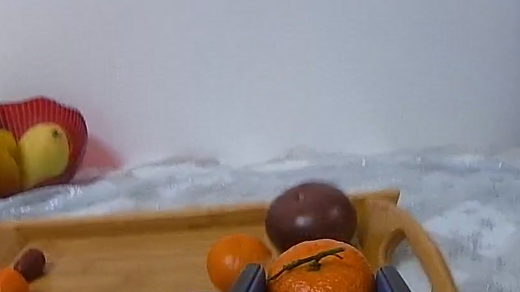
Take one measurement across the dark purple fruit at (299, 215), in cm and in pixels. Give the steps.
Actual size ≈ 6.1 cm
Endpoints: (266, 220), (354, 208)
Apparent size = √((354 - 266)² + (220 - 208)²) = 89 px
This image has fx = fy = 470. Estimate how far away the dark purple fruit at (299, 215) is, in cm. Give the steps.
Distance = focal length · actual size / apparent size = 470 · 6.1 / 89 = 32.2 cm
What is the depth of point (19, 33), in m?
0.644
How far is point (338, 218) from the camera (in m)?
0.309
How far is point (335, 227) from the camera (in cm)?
30.7
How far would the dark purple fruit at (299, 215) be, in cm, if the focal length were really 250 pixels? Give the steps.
Distance = focal length · actual size / apparent size = 250 · 6.1 / 89 = 17.1 cm
